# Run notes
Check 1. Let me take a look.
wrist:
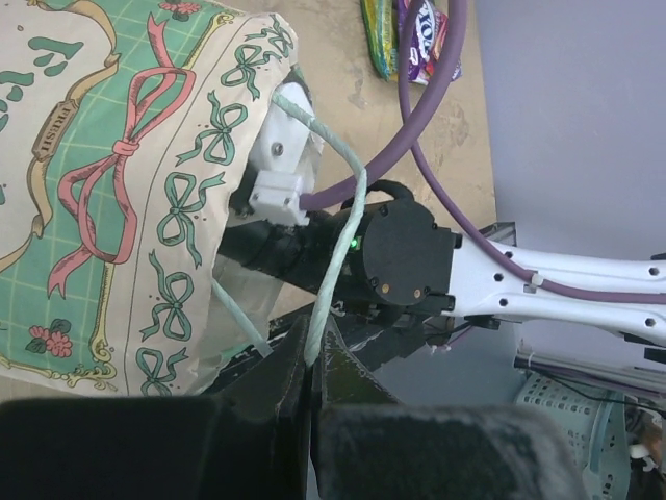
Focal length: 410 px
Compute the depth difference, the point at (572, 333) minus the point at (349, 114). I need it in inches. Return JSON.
{"result_in": 10.7}
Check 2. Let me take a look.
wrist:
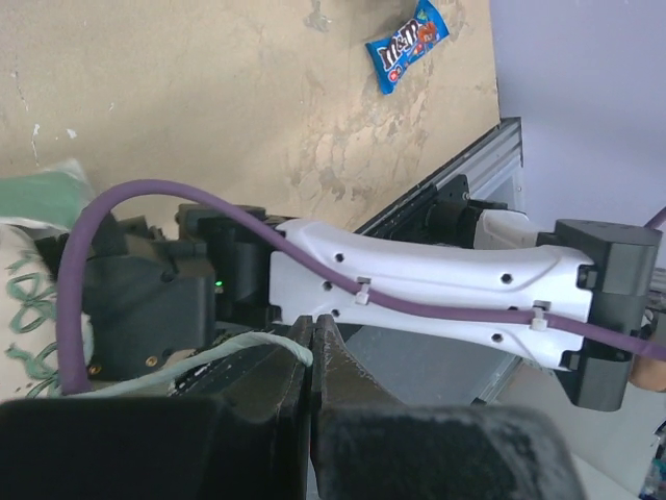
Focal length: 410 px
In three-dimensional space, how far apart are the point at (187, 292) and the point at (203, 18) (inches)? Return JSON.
{"result_in": 11.5}
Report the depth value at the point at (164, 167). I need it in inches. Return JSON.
{"result_in": 14.2}
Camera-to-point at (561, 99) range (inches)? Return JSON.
{"result_in": 26.8}
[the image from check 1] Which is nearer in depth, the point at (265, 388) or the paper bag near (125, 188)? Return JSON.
{"result": "point at (265, 388)"}
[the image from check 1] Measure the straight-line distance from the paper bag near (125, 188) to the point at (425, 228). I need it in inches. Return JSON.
{"result_in": 5.7}
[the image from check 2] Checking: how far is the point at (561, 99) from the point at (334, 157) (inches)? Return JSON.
{"result_in": 17.9}
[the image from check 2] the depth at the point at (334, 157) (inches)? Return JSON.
{"result_in": 19.2}
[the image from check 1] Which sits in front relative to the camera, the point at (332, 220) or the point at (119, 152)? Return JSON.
{"result": "point at (119, 152)"}
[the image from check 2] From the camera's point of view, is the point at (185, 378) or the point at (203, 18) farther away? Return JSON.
{"result": "point at (185, 378)"}
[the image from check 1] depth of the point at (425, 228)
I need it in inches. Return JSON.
{"result_in": 8.6}
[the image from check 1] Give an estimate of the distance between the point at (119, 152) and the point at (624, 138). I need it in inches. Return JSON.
{"result_in": 30.8}
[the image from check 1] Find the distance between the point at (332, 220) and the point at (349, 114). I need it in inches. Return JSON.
{"result_in": 14.3}
